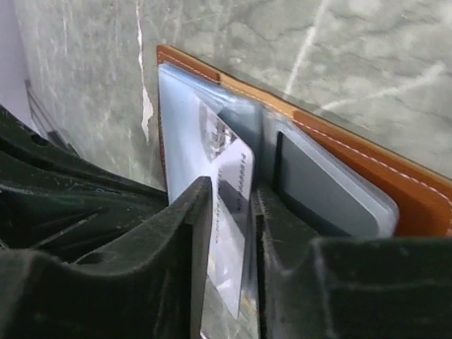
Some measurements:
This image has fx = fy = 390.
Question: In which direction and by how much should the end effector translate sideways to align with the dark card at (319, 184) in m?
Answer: 0.025 m to the right

